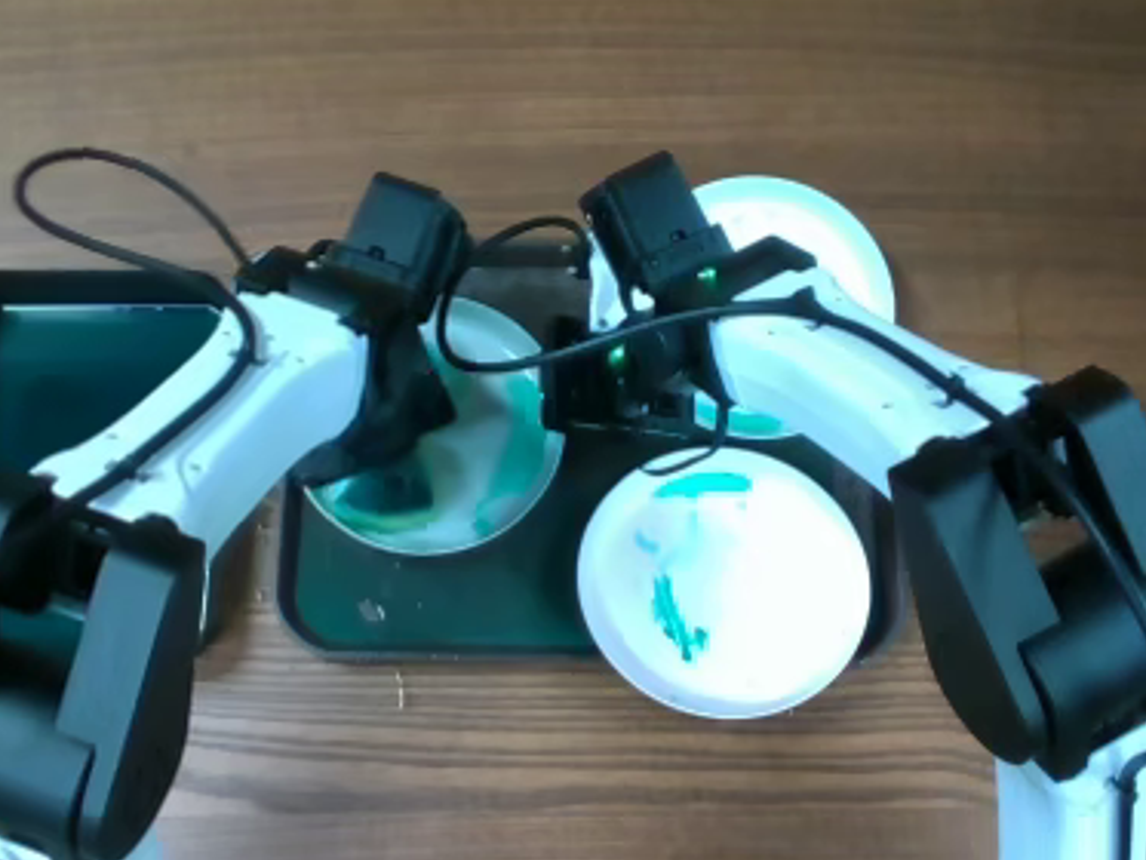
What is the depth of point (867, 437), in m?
0.574
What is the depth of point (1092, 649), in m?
0.509
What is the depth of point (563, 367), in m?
0.843
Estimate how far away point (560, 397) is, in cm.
83.7
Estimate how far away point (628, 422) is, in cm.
85.2
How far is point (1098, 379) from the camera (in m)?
0.517
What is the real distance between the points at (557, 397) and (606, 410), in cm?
3.3
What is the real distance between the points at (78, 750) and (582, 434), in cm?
44.4
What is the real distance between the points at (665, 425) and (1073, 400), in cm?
37.2
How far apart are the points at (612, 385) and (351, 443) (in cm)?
15.8
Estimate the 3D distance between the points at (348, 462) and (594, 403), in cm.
15.2
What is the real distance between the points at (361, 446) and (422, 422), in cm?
4.2
